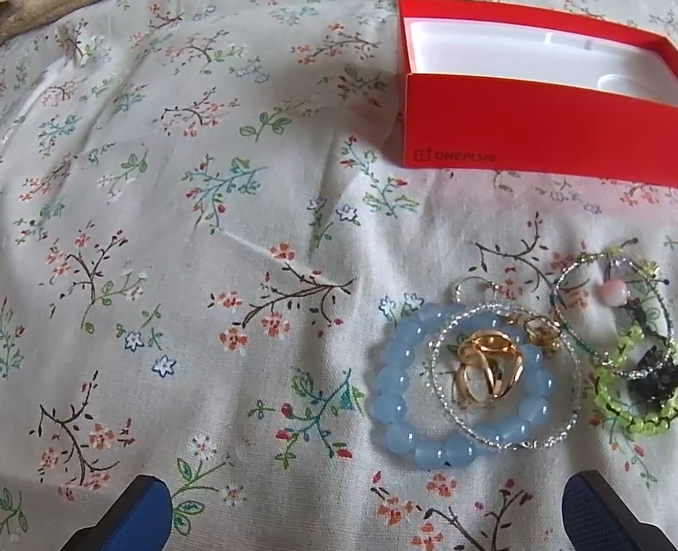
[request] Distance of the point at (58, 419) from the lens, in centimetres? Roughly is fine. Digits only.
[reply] 17
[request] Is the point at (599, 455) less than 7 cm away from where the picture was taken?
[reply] no
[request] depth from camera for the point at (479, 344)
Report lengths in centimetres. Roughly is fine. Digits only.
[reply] 17
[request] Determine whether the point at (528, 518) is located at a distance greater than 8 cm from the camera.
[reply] yes
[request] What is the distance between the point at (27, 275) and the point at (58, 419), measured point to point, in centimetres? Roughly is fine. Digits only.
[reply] 10
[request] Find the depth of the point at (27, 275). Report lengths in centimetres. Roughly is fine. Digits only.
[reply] 22
